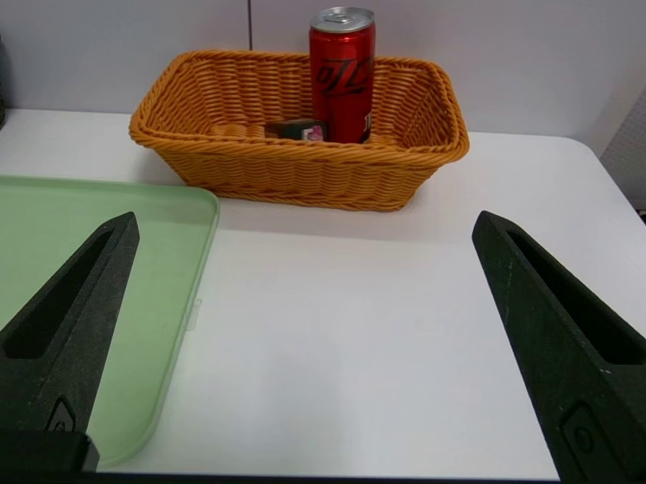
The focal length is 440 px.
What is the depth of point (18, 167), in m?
0.497
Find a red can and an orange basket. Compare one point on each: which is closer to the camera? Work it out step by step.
Red can: pixel (342, 34), depth ~ 34.9 cm
Orange basket: pixel (225, 91), depth ~ 51.3 cm
Comparison: 34.9 < 51.3
Answer: red can
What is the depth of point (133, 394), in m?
0.294
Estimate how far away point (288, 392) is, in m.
0.295
